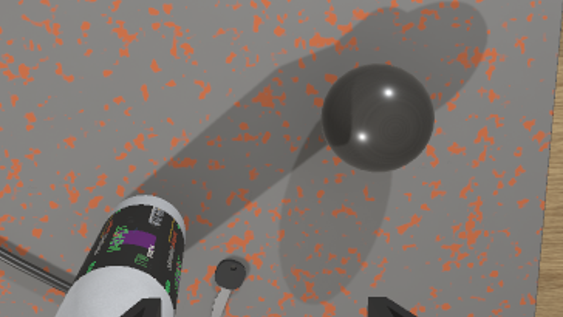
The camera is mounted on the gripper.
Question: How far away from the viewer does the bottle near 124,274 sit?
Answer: Somewhere near 20.4 centimetres.

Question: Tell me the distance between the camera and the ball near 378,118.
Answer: Around 23.7 centimetres.

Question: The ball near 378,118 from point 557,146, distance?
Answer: I get 100.8 centimetres.

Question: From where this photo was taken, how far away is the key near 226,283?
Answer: 30.9 centimetres, roughly.

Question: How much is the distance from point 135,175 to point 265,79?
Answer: roughly 9.4 centimetres

